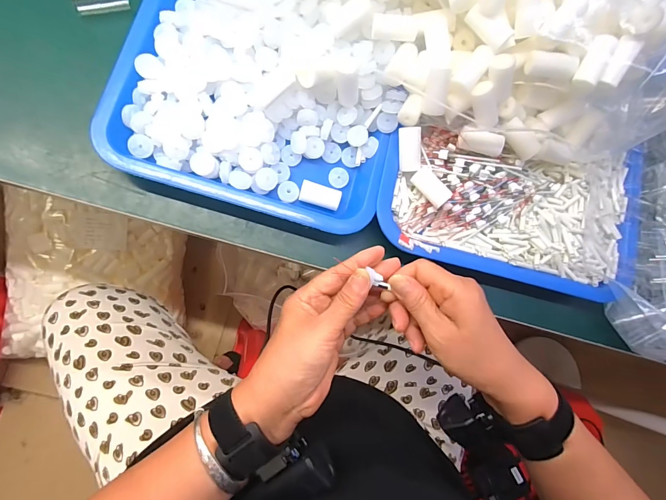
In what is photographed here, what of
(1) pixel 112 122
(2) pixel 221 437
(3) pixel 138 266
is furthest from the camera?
(3) pixel 138 266

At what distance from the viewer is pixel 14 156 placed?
321 mm

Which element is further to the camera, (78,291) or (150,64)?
(78,291)

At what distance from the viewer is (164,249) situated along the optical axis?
0.849 m

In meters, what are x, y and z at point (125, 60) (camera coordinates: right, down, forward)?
(-0.186, -0.170, 0.311)

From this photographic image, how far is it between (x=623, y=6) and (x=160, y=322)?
2.167ft

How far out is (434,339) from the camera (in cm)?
26.8

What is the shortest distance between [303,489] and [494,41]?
0.393 m

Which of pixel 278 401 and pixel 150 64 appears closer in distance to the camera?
pixel 278 401

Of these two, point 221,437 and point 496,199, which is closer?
point 221,437

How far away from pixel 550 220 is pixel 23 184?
20.56 inches

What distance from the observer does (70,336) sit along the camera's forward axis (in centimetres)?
49.8

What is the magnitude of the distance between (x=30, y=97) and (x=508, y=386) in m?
0.489

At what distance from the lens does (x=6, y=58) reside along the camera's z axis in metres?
0.333

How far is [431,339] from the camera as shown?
0.270 metres

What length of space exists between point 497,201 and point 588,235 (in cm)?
11.4

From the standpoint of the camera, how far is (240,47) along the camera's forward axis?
1.112 feet

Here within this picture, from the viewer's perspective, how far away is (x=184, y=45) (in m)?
0.331

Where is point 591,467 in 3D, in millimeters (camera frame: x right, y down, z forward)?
(209, 176, 281)

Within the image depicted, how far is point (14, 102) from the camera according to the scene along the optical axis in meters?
0.324

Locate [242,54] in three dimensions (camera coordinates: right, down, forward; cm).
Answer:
(-8.9, -19.1, 34.0)

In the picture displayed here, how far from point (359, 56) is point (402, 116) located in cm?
7.4

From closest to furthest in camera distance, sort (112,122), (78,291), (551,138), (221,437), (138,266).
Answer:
1. (221,437)
2. (112,122)
3. (551,138)
4. (78,291)
5. (138,266)
